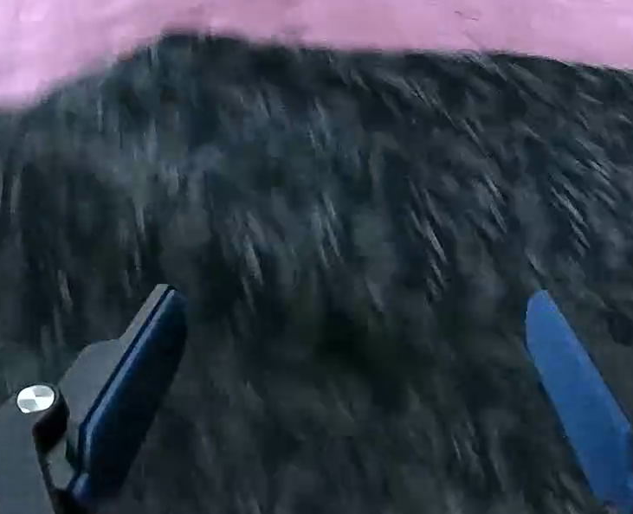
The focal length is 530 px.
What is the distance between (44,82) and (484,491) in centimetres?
22.1

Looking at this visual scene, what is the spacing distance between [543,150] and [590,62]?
9.2 centimetres

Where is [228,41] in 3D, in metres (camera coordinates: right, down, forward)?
(-0.039, -0.090, 0.211)

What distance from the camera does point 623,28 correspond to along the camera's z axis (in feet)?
0.899

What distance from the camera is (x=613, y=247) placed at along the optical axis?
17.7 centimetres

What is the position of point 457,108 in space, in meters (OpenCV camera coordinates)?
(0.055, -0.057, 0.197)

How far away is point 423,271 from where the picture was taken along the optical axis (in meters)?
0.169

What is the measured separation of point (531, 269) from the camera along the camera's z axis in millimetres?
172

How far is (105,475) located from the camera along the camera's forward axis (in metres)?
0.076

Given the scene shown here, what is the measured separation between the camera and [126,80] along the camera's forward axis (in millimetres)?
194

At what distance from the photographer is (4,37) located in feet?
0.686

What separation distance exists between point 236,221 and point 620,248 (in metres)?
0.139

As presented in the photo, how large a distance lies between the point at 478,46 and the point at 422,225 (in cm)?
11.5

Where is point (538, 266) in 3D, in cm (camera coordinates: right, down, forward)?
(7.6, 0.5, 17.3)

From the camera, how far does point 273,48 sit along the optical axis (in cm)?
21.0

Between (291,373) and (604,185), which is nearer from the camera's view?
(291,373)

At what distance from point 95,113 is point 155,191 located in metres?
0.047

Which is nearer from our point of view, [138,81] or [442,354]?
[442,354]

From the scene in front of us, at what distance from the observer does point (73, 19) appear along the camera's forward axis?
219 millimetres

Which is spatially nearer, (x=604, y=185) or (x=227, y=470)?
(x=227, y=470)

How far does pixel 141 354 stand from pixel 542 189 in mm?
152
